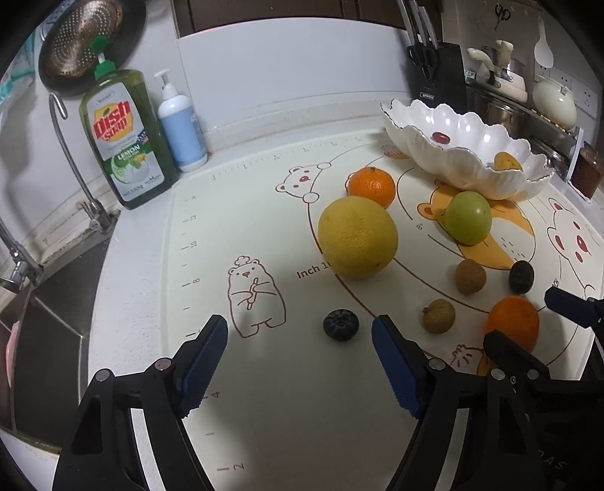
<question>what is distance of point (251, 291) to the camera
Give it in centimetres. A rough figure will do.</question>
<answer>17 centimetres</answer>
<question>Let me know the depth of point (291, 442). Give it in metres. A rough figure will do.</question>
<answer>0.10 metres</answer>
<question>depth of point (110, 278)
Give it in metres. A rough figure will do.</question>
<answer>0.20 metres</answer>
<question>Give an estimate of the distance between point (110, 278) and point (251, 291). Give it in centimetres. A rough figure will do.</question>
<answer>19 centimetres</answer>
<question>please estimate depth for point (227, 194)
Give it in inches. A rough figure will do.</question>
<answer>11 inches</answer>
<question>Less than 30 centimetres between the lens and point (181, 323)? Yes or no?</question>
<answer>Yes</answer>
